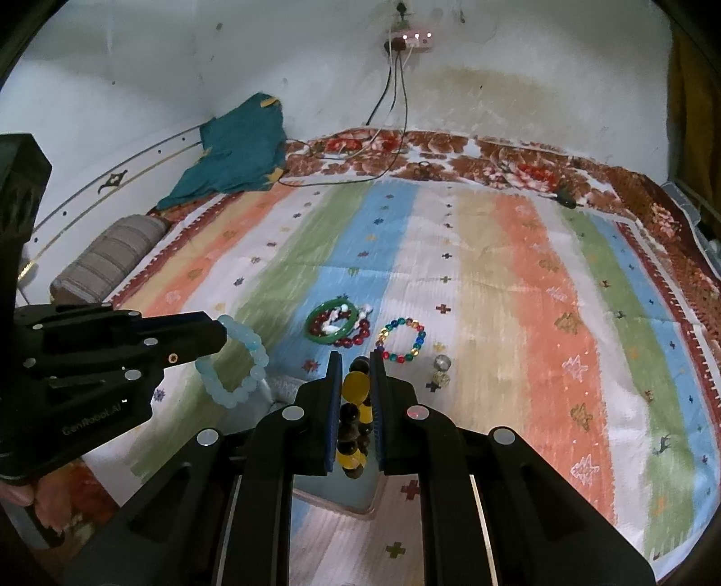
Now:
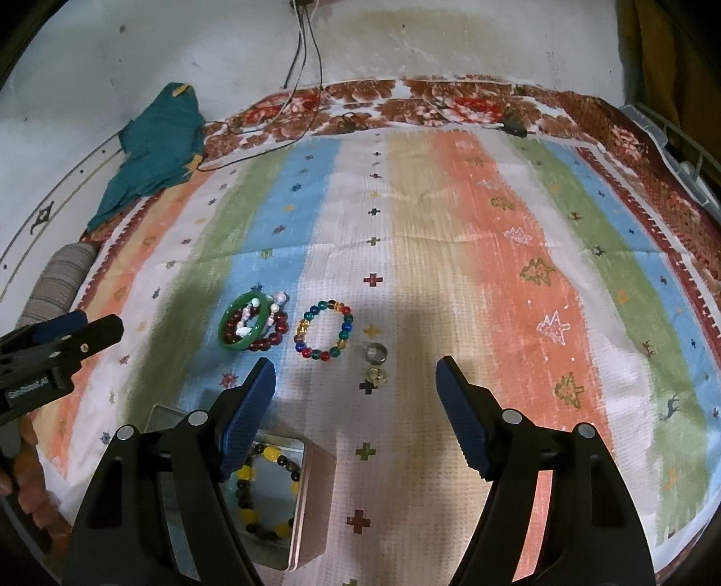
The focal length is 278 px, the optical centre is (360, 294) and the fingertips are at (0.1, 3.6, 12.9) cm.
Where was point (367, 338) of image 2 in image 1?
[435, 351]
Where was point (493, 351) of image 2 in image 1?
[527, 376]
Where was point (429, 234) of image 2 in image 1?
[489, 281]
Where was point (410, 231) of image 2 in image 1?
[474, 276]
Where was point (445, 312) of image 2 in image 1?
[496, 341]
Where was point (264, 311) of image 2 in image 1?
[353, 317]
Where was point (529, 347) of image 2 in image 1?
[555, 378]
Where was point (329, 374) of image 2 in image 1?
[403, 373]
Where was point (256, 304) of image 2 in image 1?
[345, 309]
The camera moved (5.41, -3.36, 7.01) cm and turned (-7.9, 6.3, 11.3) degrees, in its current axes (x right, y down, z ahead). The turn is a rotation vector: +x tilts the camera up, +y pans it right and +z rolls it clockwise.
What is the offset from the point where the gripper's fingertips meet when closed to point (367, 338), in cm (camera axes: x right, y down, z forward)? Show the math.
Same point in image 1: (435, 351)
Lens distortion: too large to triangulate
Estimated depth ≈ 25.9 cm
Right of the camera = (x - centre x) · depth / focal length = (367 - 360) · 25.9 / 278 = 0.7 cm
Down from the camera = (y - centre y) · depth / focal length = (338 - 294) · 25.9 / 278 = 4.1 cm
Offset = (right, down, depth) - fingertips = (0.7, 4.1, 25.9) - (0.1, 3.6, 12.9) = (0.6, 0.5, 13.0) cm
Is that point where the fingertips would close? no
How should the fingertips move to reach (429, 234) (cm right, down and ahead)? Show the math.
Same point in image 1: (489, 281)
Lens distortion: too large to triangulate
Estimated depth ≈ 33.0 cm
Right of the camera ≈ 8.6 cm
Down from the camera ≈ -7.4 cm
Offset = (right, down, depth) - fingertips = (8.6, -7.4, 33.0) - (0.1, 3.6, 12.9) = (8.5, -11.0, 20.1) cm
Is that point where the fingertips would close? no
